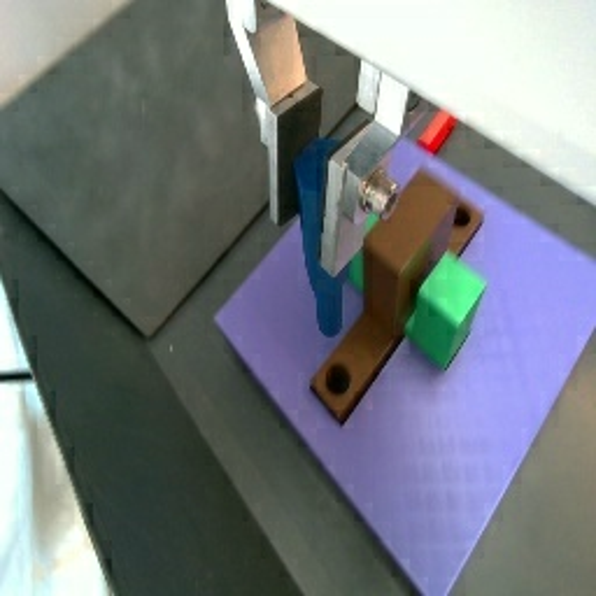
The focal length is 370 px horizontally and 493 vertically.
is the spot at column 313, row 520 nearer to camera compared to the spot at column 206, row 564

no

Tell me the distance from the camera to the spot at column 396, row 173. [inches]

14 inches, roughly.

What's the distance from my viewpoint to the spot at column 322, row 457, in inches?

It's 10 inches away.

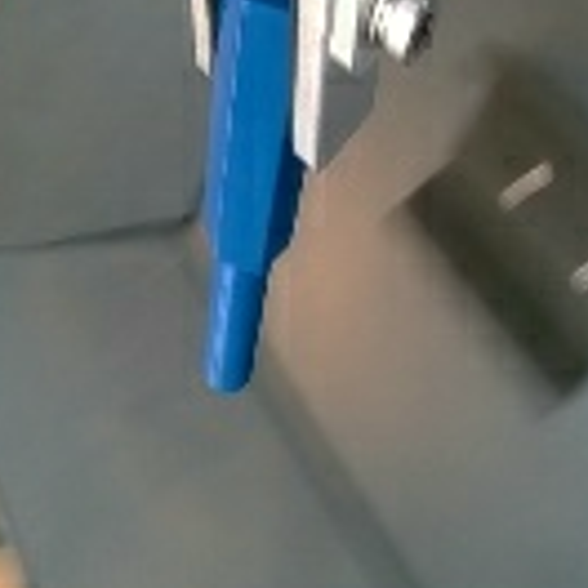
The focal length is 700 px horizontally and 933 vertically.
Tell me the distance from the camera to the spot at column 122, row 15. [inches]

19 inches, roughly.

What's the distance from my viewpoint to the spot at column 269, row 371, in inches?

It's 20 inches away.

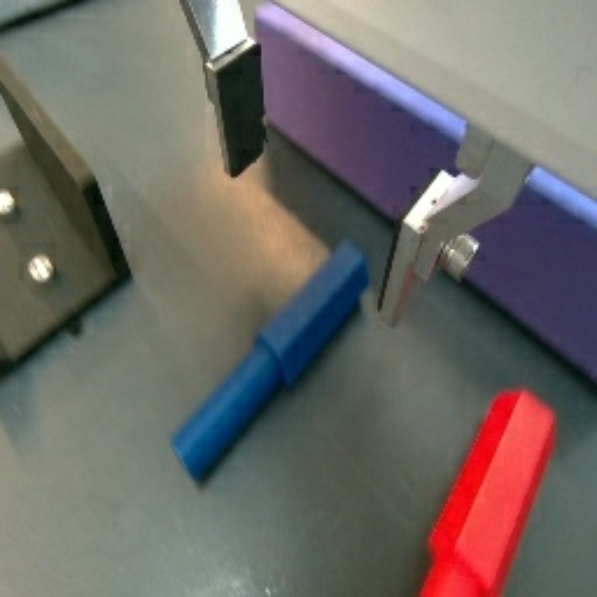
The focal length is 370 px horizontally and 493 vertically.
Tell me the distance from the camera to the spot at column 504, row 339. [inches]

7 inches, roughly.

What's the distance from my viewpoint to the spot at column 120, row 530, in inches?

It's 5 inches away.

